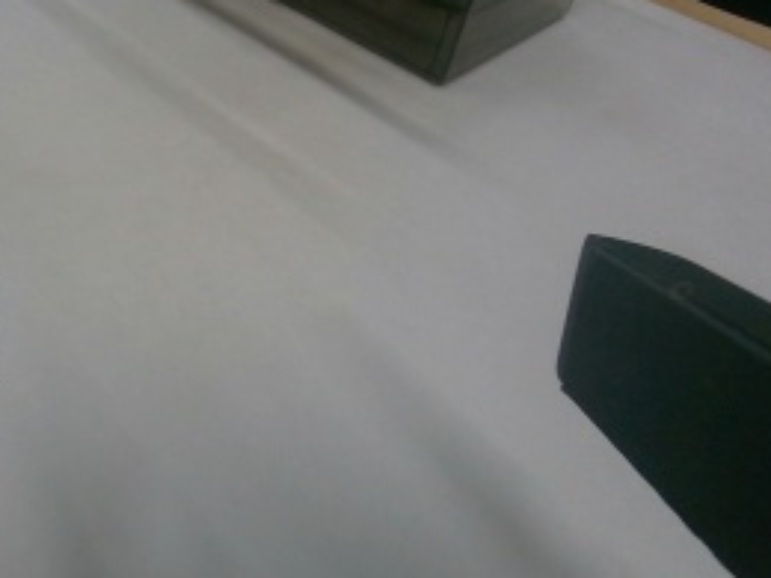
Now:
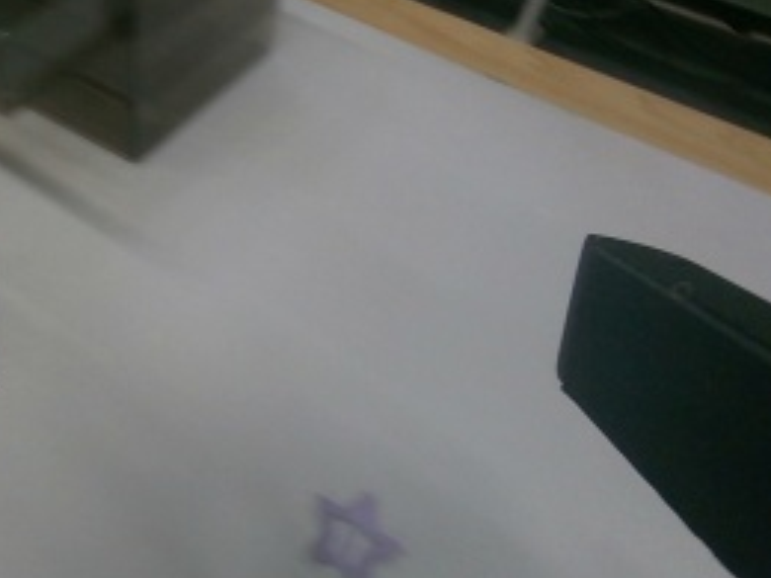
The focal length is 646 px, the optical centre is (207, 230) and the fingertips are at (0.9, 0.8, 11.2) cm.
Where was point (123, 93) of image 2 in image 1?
[448, 3]
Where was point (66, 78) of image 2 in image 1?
out of view
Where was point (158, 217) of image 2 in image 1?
[470, 137]
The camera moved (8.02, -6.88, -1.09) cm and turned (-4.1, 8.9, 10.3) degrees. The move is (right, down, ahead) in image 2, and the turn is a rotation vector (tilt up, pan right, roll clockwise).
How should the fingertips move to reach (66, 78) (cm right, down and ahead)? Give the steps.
In image 1: out of view, so can't triangulate
Depth by eye ≈ 30.5 cm
Right of the camera = (x − centre x) × depth / focal length = (66 − 207) × 30.5 / 646 = -6.7 cm
Down from the camera = (y − centre y) × depth / focal length = (78 − 230) × 30.5 / 646 = -7.2 cm
Offset = (right, down, depth) − fingertips = (-6.7, -7.2, 30.5) − (0.9, 0.8, 11.2) = (-7.6, -8.0, 19.3) cm
Between the fingers? no
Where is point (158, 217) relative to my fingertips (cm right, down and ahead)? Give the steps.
In image 1: (470, 137)
Lens distortion: small
With the camera's turn undone = (470, 137) rotated by (4.1, -8.9, -10.3) degrees = (339, 59)
Parallax in x = 339 − 158 = 181 px
Pixels from centre = 339 − 207 = 132 px
Depth = (focal length × move right − pixels from centre × move ahead) / parallax = (646 × 8.02 − 132 × (-1.09)) / 181 = (5180.92 − (-143.88)) / 181 = 5324.8 / 181 = 29.4 cm
Right of the camera = (x − centre x) × depth / focal length = (158 − 207) × 29.4 / 646 = -2.2 cm
Down from the camera = (y − centre y) × depth / focal length = (217 − 230) × 29.4 / 646 = -0.6 cm
Offset = (right, down, depth) − fingertips = (-2.2, -0.6, 29.4) − (0.9, 0.8, 11.2) = (-3.1, -1.4, 18.2) cm
Between the fingers? no
